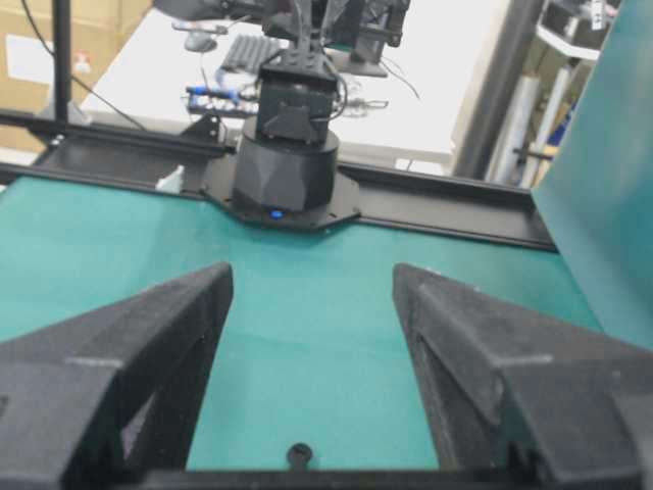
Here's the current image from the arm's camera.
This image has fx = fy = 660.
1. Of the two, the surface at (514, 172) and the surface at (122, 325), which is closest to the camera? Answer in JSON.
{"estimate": "surface at (122, 325)"}
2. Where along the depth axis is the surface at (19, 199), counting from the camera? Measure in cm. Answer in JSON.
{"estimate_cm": 74.5}
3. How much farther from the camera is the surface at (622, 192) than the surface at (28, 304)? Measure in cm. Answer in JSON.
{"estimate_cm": 16.5}
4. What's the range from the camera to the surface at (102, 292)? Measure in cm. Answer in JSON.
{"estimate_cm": 62.3}
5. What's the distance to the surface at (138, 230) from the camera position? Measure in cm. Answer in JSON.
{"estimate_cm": 73.2}
